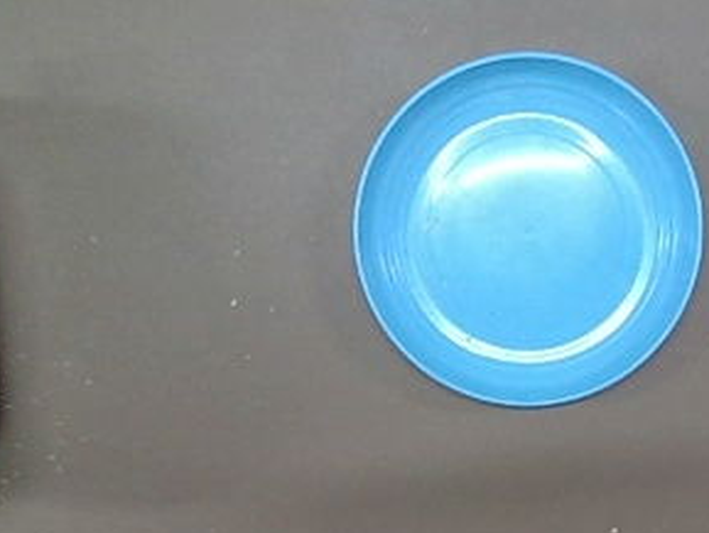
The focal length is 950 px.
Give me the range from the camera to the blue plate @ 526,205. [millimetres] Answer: 556
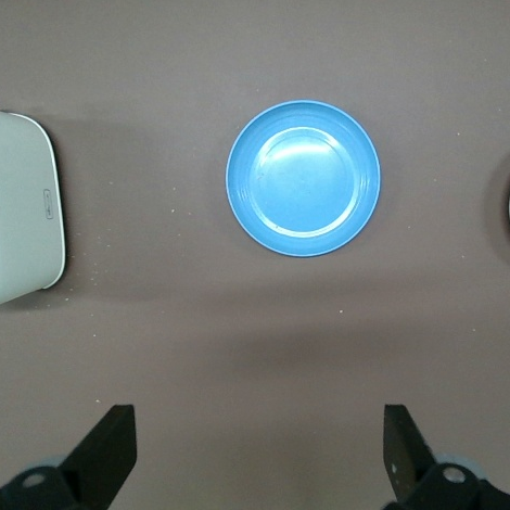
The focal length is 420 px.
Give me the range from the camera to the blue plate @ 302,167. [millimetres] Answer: 556
